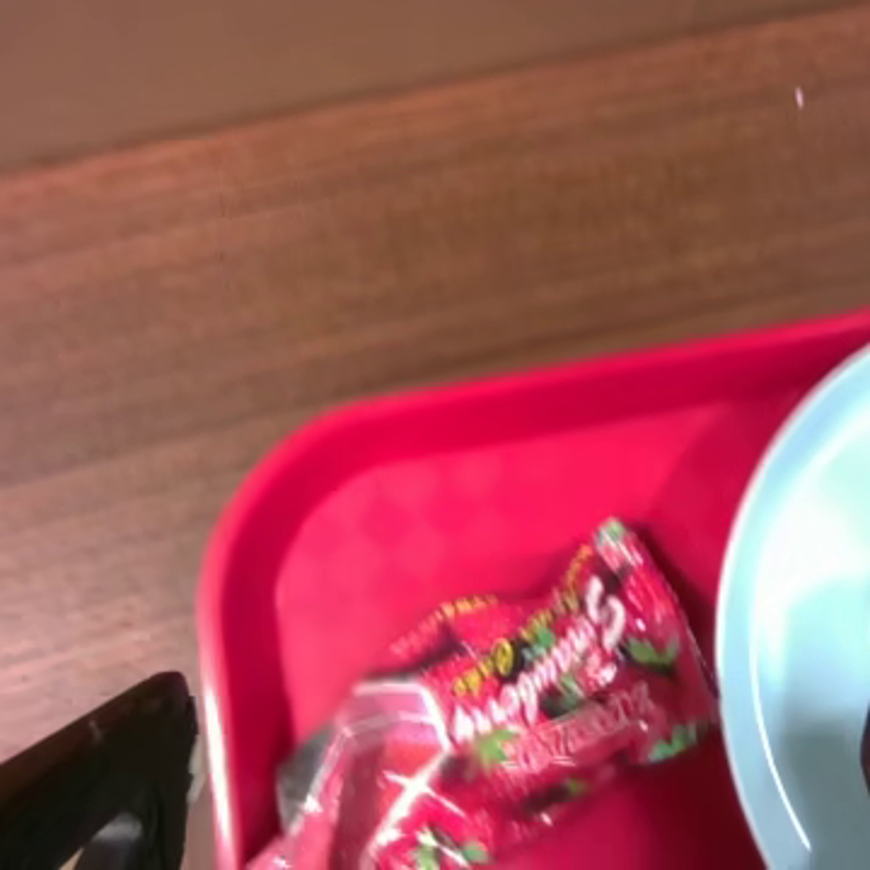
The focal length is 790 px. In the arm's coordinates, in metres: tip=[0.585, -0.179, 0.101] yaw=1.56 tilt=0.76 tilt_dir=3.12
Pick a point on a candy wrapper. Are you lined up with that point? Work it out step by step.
Candy wrapper: at (499, 702)
Spot straight below the gripper: (527, 700)
Error right in the image ≈ -0.007 m
Error up in the image ≈ -0.001 m
Image right, in the arm's axes = (cos(yaw), sin(yaw)) = (cos(1.56), sin(1.56)) = (0.011, 1.000)
Image up, in the arm's axes = (-sin(yaw), cos(yaw)) = (-1.000, 0.011)
Move = error right × image right + error up × image up = -0.007 × (0.011, 1.000) + (-0.001) × (-1.000, 0.011) = (0.001, -0.007) m
Goal = tip + move = (0.585, -0.179) + (0.001, -0.007) = (0.586, -0.186) m
Distance to move = √(0.001² + (-0.007)²) = 0.007 m
Lined up (within 0.02 m)? 0.007 < 0.02, so yes
